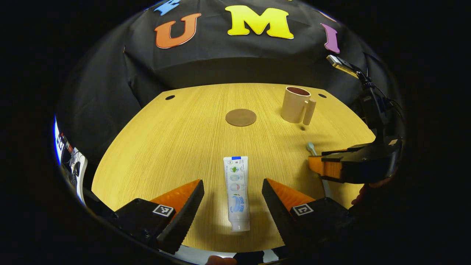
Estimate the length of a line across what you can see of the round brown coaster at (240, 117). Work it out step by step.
Actual size ≈ 8.7 cm
Opposite edges: (225, 117), (256, 117)
Apparent size = 256 - 225 = 31 px
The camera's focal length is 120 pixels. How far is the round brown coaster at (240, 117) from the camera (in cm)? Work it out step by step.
Depth = focal length * actual size / apparent size = 120 * 8.7 / 31 = 33.7 cm
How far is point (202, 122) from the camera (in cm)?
32.1
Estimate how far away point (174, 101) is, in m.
0.45
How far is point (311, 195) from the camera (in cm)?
15.4
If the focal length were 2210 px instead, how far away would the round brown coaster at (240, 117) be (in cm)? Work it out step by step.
Depth = focal length * actual size / apparent size = 2210 * 8.7 / 31 = 620.2 cm
